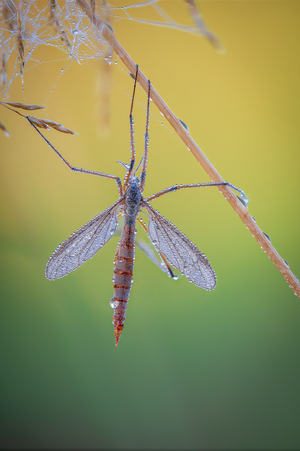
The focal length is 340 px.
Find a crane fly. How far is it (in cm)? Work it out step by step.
Pixel: (124, 254)
Edges: (115, 345), (138, 67)
Size in the image = √((138 − 115)² + (345 − 67)²) = 279 px
True size ≈ 4.0 cm
Distance from the camera = focal length × true size ÷ size in the image = 340 × 4.0 ÷ 279 = 4.9 cm
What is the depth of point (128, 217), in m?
0.05
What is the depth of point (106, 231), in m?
0.05
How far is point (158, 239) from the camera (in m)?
0.05
